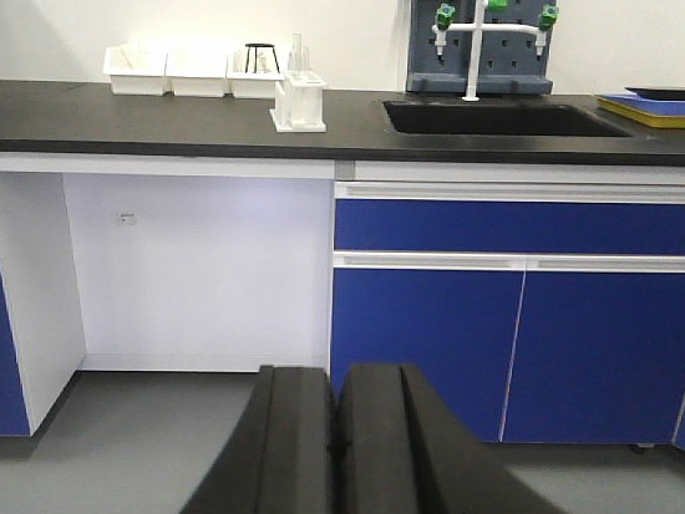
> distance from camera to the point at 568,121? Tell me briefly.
The estimated depth of the point at 568,121 from the camera is 1605 millimeters.
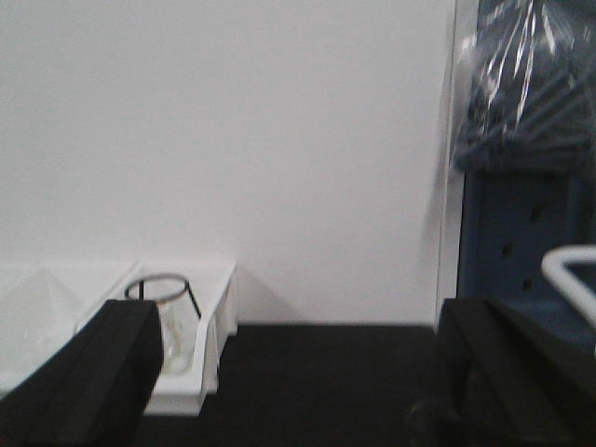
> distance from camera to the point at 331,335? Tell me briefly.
The estimated depth of the point at 331,335 from the camera is 711 millimeters.
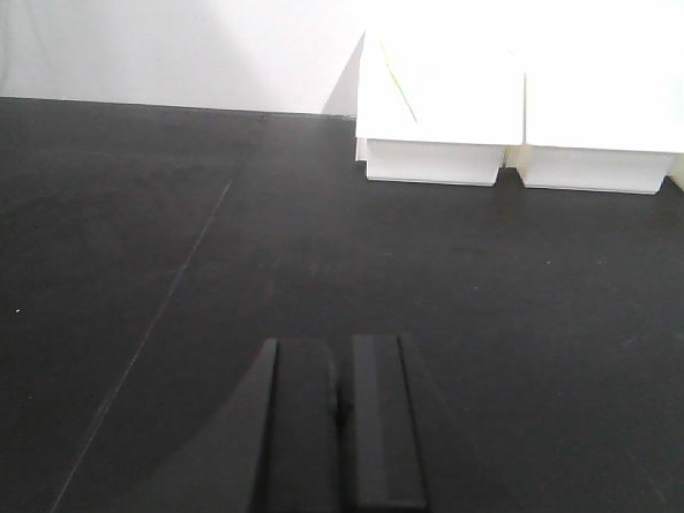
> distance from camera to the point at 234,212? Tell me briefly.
The estimated depth of the point at 234,212 from the camera is 503 millimeters.
